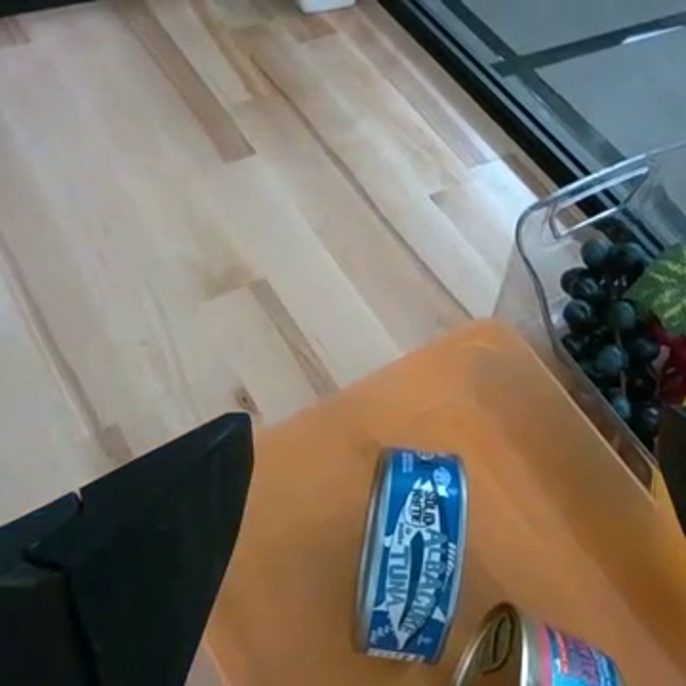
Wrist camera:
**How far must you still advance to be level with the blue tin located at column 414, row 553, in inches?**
3.4

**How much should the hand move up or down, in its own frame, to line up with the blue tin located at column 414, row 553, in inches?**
3.8 down

